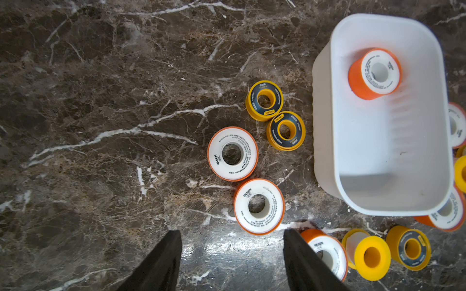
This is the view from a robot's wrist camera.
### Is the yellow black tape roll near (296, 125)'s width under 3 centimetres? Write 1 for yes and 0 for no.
0

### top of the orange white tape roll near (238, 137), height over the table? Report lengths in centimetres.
2.4 centimetres.

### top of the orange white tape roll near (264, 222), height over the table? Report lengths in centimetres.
2.3 centimetres.

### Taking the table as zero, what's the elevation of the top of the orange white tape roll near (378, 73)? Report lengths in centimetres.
3.0 centimetres.

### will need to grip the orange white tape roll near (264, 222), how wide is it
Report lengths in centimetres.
7.1 centimetres.

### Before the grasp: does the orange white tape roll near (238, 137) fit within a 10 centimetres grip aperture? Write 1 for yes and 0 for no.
1

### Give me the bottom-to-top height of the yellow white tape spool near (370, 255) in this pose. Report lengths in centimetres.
2.6 centimetres.

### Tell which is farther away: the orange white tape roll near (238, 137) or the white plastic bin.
The white plastic bin.

